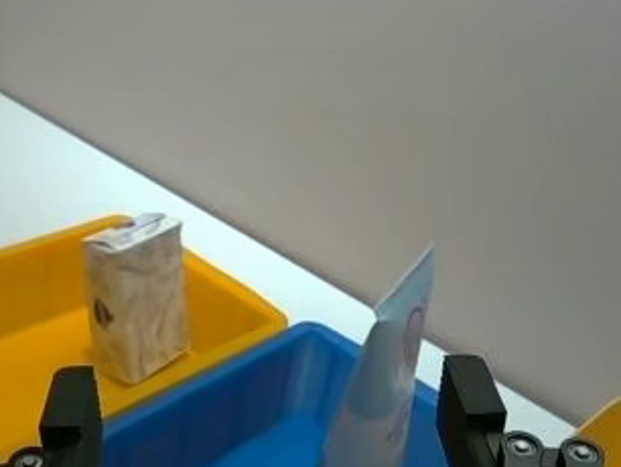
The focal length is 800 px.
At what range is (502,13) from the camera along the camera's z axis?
1.680 feet

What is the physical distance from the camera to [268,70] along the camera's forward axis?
0.66 m

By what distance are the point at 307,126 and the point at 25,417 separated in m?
0.32

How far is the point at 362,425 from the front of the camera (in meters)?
0.35

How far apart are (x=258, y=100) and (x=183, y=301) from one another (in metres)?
0.24

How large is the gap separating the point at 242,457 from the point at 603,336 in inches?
9.74

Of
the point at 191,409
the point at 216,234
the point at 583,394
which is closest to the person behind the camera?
the point at 191,409

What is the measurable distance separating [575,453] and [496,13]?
407mm

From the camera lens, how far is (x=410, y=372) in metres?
0.34

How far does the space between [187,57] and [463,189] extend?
0.29 metres

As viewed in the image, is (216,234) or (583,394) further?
(216,234)

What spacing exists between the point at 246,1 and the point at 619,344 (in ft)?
1.25

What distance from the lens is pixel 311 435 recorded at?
48.9cm

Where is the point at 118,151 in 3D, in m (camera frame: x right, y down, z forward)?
(-0.201, -0.086, 0.829)

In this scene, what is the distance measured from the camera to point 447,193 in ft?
1.90

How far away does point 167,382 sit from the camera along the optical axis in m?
0.42

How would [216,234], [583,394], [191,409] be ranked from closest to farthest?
[191,409]
[583,394]
[216,234]

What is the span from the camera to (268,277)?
677 mm

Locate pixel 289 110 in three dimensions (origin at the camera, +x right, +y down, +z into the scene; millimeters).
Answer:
(-19, -99, 658)

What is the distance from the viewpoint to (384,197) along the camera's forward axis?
617 millimetres

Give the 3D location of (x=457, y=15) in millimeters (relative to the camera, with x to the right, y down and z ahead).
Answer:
(93, -139, 533)

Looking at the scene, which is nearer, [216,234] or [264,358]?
[264,358]

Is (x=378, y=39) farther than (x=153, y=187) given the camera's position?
No
